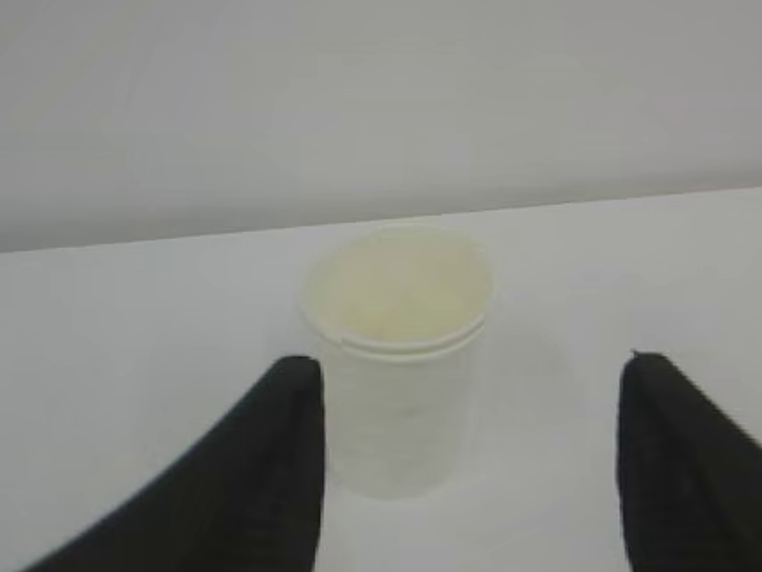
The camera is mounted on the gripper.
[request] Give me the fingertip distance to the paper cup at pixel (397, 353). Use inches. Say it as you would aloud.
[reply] seven inches
